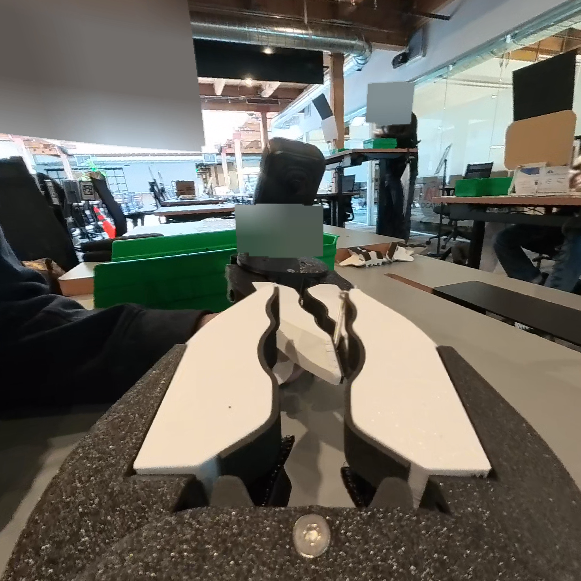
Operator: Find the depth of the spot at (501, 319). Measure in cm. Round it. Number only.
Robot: 39
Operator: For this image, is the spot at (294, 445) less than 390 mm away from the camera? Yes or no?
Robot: yes
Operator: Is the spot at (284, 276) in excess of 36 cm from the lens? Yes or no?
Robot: no
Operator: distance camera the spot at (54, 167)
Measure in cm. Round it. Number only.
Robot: 541
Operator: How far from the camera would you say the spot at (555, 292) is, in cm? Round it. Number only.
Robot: 46
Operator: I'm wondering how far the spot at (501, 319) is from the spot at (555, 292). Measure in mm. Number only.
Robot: 150
